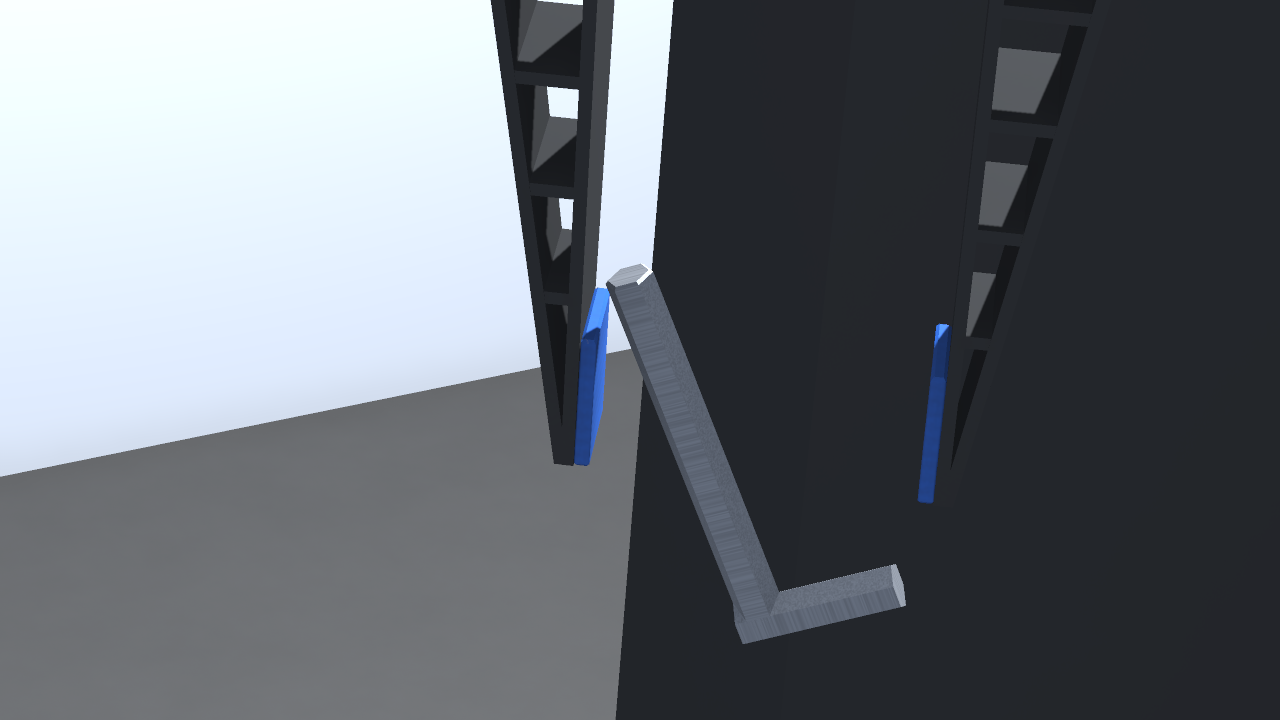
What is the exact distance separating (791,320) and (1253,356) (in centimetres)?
16.6

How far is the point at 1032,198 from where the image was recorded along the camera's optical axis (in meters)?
0.565

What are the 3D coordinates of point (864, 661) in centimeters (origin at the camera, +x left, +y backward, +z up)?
(-6.2, -109.1, -8.3)

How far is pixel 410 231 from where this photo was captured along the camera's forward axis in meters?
2.918

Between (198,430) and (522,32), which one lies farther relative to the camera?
(198,430)

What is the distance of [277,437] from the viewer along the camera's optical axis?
2.913 meters

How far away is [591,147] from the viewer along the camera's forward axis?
0.568 m

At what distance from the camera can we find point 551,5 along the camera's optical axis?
0.580m

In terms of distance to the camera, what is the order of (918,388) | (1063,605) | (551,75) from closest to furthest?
1. (551,75)
2. (918,388)
3. (1063,605)

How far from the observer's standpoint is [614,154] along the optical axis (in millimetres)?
2980

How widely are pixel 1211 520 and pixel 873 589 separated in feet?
1.840

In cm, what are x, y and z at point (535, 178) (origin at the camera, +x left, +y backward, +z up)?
(1.5, -57.2, 2.6)

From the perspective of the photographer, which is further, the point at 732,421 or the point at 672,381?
the point at 732,421

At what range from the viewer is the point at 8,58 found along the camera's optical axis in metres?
2.685

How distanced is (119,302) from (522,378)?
0.348 meters

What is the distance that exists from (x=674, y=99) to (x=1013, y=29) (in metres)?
0.096

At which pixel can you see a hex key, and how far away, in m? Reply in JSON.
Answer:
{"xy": [720, 486], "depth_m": 0.601}

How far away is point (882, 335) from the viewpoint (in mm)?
1039
